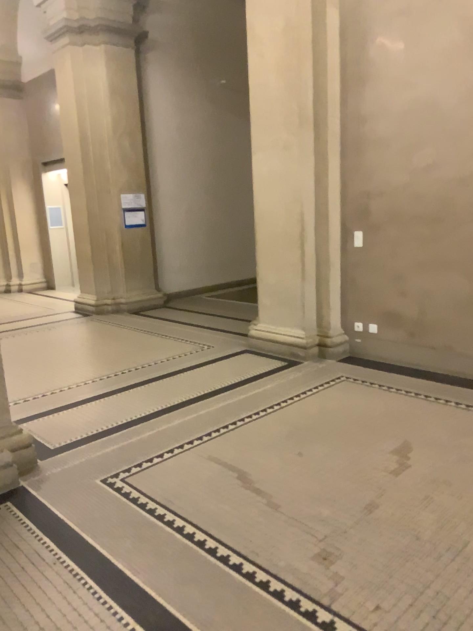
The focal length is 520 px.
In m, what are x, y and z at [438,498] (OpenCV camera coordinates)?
(1.04, 0.96, 2.64)

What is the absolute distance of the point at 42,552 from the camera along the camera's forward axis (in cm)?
235

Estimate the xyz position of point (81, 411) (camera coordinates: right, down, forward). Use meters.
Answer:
(-1.19, 0.79, 3.99)

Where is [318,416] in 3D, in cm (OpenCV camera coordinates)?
(59, 77, 370)

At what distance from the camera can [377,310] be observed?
4977mm

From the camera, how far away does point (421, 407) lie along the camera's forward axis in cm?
381

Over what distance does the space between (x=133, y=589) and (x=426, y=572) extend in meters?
1.19

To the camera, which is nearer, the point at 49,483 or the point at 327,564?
the point at 327,564

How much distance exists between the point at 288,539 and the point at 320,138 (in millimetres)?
3678

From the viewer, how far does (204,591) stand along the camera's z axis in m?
2.06

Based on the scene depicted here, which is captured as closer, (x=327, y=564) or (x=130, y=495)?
(x=327, y=564)

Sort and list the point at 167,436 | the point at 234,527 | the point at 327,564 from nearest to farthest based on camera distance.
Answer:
the point at 327,564 → the point at 234,527 → the point at 167,436

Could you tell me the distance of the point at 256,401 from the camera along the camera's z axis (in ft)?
13.3

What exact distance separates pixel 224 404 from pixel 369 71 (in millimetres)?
3158

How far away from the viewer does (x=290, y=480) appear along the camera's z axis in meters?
2.85

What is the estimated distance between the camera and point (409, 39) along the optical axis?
14.1 ft

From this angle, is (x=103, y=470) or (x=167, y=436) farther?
(x=167, y=436)

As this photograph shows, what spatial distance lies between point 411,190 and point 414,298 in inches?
37.6

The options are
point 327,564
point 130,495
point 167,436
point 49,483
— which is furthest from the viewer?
point 167,436

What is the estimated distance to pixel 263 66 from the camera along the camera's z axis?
4.81 metres

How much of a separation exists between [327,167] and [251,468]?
3006 mm

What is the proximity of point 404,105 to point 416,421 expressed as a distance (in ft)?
8.69

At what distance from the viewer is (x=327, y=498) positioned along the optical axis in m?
2.67
